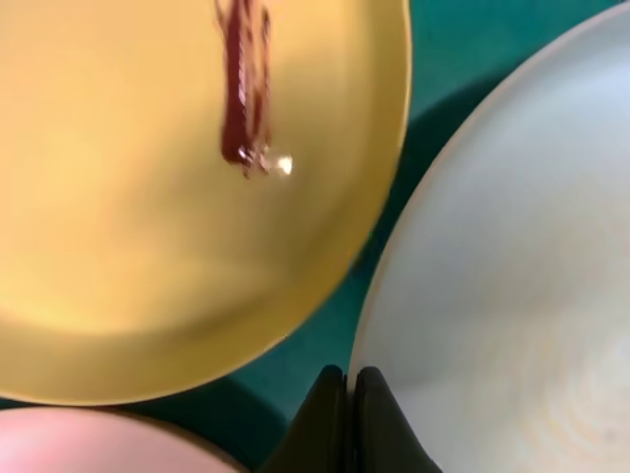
> From the camera, how far is the point at (70, 359)? Use inches.
5.5 in from the camera.
> What's the depth of the point at (551, 99) in this frame? Use inches.
I'd estimate 4.3 in.
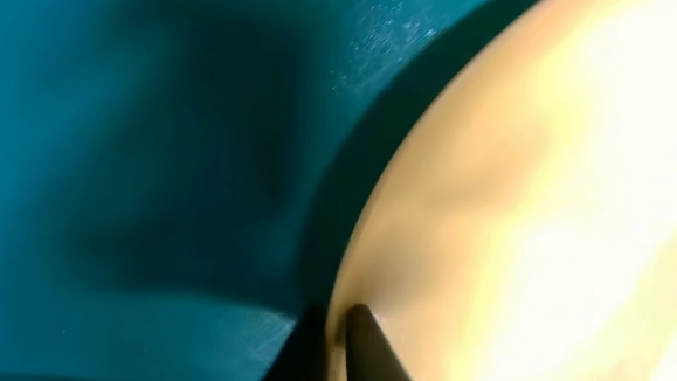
> From the camera, how far is the point at (560, 66)? Use inches.
3.6 in from the camera.
> What's the depth of the point at (303, 276) in this frame? Use inches.
I'd estimate 3.8 in.
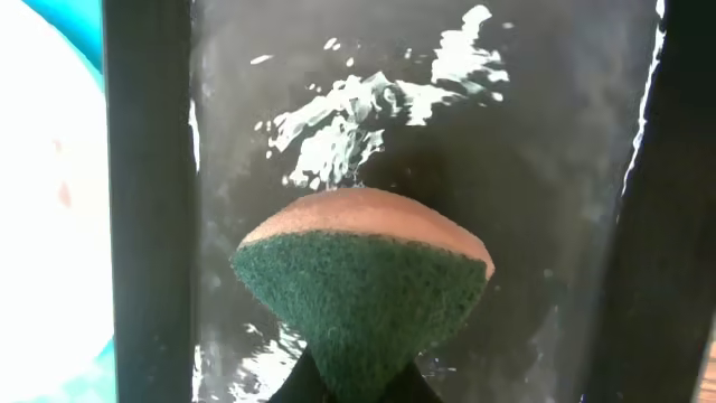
> From the camera, how far is the point at (399, 102)? Use inches.
5.6 in from the camera.
> What's the depth of the point at (583, 183) in this frame? Use inches.
I'd estimate 5.4 in.
